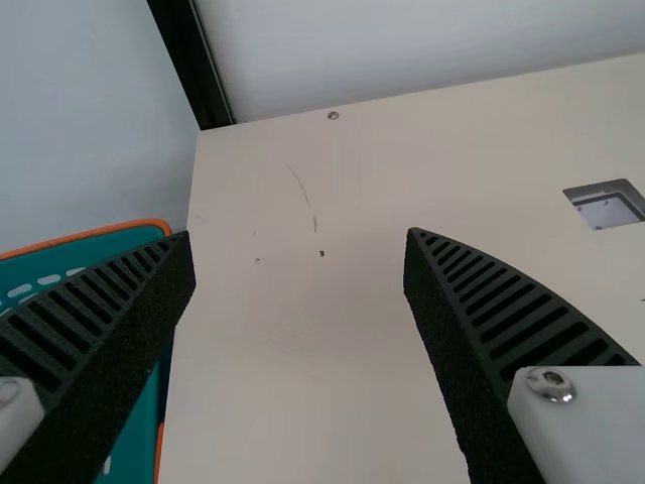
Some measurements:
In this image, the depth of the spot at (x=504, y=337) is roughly 8.3 cm.
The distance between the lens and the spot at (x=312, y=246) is 35.8 cm.
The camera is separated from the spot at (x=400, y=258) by 34.0 cm.
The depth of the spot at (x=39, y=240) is 65.2 cm.
